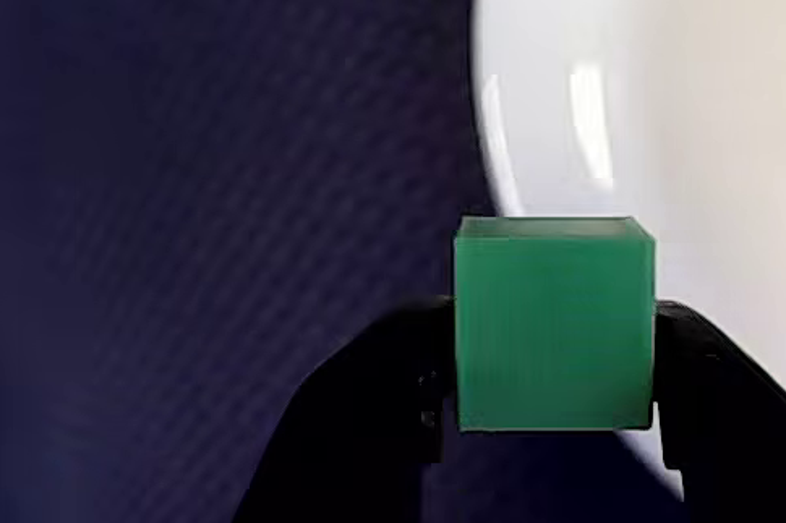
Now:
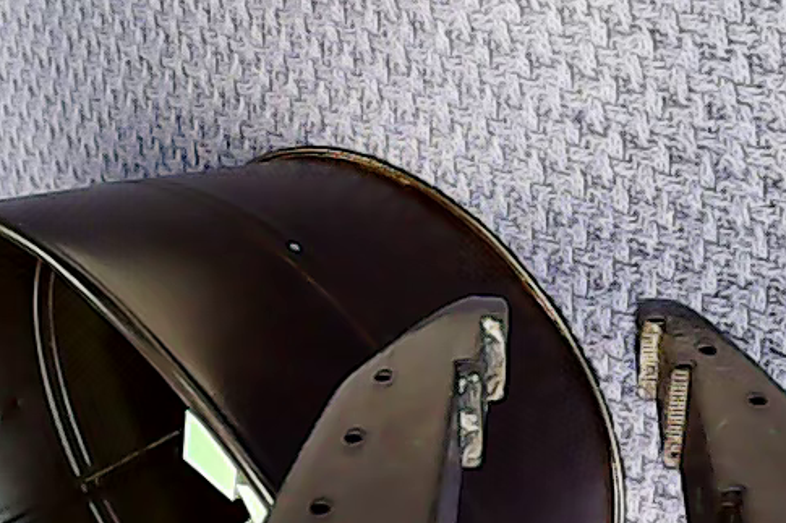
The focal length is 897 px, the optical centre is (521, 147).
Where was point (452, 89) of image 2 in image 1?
out of view
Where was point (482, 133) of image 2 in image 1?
out of view
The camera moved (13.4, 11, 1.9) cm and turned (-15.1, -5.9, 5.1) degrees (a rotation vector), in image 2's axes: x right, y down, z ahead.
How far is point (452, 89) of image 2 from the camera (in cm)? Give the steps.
Match in image 1: out of view, so can't triangulate
Depth ≈ 19.9 cm
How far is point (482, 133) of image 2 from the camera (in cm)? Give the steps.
Match in image 1: out of view, so can't triangulate
Depth ≈ 19.8 cm
